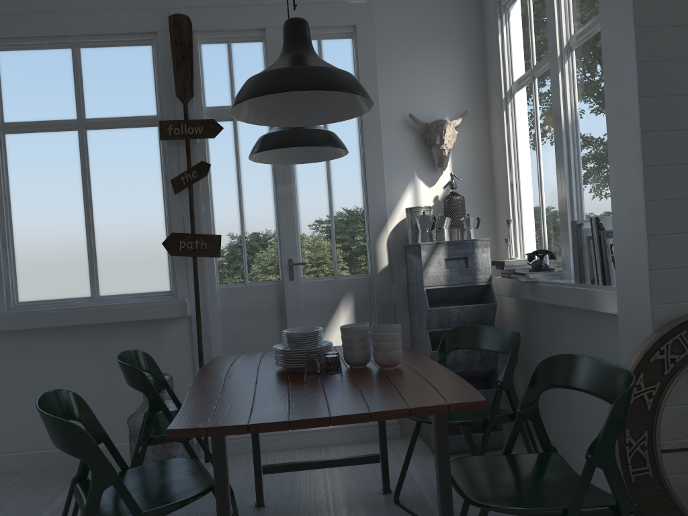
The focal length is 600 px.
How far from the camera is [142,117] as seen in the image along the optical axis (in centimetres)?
470

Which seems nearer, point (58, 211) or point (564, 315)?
point (564, 315)

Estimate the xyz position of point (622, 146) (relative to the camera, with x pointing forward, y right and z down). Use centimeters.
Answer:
(269, 126, -55)

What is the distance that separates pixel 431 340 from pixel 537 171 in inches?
56.1

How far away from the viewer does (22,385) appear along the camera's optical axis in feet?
15.1

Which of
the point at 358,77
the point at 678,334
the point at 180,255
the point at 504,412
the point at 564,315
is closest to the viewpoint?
the point at 678,334

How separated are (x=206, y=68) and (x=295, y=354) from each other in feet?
9.49

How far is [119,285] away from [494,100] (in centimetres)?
332

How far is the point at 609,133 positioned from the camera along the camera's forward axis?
110 inches

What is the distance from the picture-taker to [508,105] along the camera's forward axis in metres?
4.51

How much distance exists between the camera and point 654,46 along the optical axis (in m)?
2.54

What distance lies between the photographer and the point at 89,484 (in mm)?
2547

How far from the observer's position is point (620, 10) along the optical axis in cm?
263

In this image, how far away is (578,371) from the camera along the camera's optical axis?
7.99 ft

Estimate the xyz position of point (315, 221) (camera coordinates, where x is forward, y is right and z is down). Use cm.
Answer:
(483, -23, -38)

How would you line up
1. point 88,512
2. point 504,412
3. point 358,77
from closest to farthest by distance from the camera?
point 88,512
point 504,412
point 358,77

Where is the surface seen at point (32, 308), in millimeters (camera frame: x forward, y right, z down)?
(4607, -2408, 303)

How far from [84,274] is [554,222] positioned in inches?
139

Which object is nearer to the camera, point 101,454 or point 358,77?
point 101,454

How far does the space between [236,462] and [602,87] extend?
3.48 m

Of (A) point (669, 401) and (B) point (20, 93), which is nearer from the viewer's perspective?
(A) point (669, 401)

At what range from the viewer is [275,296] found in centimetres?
479

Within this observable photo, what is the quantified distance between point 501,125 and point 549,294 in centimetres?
165
